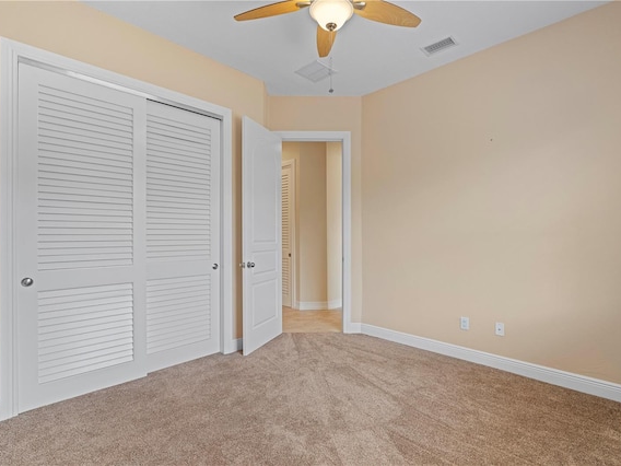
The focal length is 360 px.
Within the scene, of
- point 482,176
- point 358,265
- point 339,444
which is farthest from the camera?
point 358,265

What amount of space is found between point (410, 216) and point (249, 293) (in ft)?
5.81

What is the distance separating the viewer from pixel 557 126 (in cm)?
266

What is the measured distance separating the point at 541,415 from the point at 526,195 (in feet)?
5.17

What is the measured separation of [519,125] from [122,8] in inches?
122

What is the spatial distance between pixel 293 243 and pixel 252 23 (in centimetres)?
333

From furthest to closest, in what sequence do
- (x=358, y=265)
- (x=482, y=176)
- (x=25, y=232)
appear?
(x=358, y=265), (x=482, y=176), (x=25, y=232)

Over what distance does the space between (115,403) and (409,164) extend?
3.19m

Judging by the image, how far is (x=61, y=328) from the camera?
249cm

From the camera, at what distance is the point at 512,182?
9.56 ft

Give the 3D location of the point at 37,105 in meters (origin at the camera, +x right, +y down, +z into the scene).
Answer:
(-1.76, -0.82, 2.38)

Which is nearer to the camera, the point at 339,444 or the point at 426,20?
the point at 339,444

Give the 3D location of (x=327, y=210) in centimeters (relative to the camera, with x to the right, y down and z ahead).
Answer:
(26, -33, 541)

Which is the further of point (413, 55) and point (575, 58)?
point (413, 55)

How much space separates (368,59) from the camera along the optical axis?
10.6ft

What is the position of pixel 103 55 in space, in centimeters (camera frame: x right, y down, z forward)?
(-150, -129, 265)

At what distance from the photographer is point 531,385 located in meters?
2.66

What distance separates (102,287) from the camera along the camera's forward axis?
2674 mm

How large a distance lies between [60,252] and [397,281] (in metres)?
2.95

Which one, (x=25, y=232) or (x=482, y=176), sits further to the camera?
(x=482, y=176)

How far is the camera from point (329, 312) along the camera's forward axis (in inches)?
205

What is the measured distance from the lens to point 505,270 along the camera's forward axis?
2972 millimetres

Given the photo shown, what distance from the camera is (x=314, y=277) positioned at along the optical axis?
542 cm
